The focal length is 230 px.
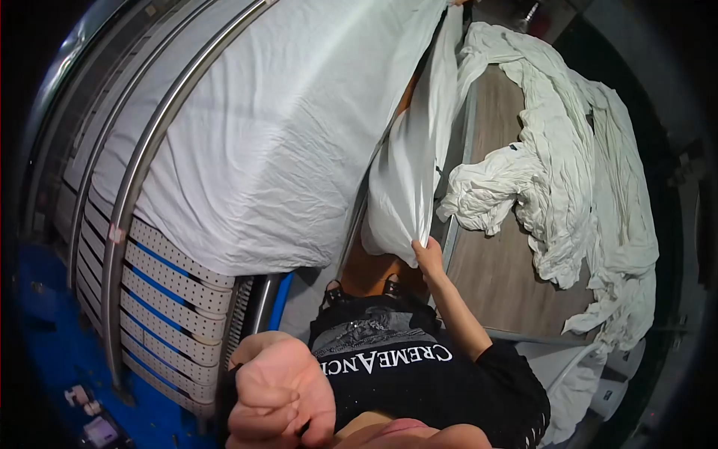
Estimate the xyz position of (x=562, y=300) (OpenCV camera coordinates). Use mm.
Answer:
(1043, 360, 822)

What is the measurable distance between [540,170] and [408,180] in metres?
0.61

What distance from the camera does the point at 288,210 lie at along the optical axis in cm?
56.7

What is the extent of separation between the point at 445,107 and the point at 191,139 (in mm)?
1015

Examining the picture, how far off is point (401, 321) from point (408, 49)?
4.516 ft

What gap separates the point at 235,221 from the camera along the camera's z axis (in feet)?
1.36

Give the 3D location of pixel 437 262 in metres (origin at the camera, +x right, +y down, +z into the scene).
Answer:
(0.164, 0.069, 0.488)

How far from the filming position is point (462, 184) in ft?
2.79

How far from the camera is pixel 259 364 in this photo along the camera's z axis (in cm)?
14.6

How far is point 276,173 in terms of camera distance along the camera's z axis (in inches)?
19.30

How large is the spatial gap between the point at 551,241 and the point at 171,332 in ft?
4.46

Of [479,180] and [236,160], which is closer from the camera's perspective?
[236,160]

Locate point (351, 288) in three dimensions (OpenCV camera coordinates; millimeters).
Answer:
(-69, 336, 1337)

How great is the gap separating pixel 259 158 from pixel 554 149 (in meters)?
1.21

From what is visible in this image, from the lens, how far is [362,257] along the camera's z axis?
1391 mm

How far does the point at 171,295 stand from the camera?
369mm

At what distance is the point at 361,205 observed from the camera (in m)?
1.39

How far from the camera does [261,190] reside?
1.507 ft

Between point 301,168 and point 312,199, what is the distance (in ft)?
0.37

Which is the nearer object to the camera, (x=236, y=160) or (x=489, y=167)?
(x=236, y=160)
